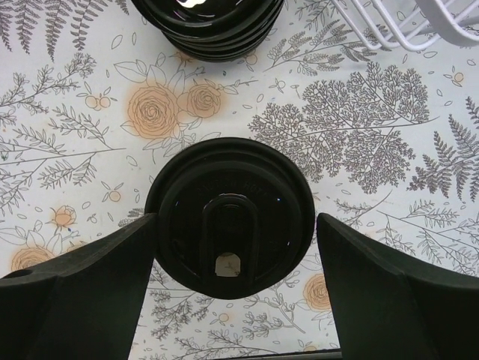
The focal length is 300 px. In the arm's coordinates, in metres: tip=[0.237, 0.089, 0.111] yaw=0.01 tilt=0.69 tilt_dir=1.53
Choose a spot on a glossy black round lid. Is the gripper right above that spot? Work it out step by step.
Glossy black round lid: pixel (229, 217)
Going straight down, the gripper lands at: (237, 221)
Error right in the image: about -0.004 m
Error up in the image: about 0.004 m
Image right, in the arm's axes = (cos(yaw), sin(yaw)) = (cos(0.01), sin(0.01)) = (1.000, 0.010)
Image up, in the arm's axes = (-sin(yaw), cos(yaw)) = (-0.010, 1.000)
Move = error right * image right + error up * image up = -0.004 * (1.000, 0.010) + 0.004 * (-0.010, 1.000) = (-0.004, 0.004) m
Target = tip + move = (0.237, 0.089) + (-0.004, 0.004) = (0.233, 0.093) m
Length of the move = sqrt((-0.004)^2 + 0.004^2) = 0.006 m
Lined up (within 0.02 m)? 0.006 < 0.02, so yes
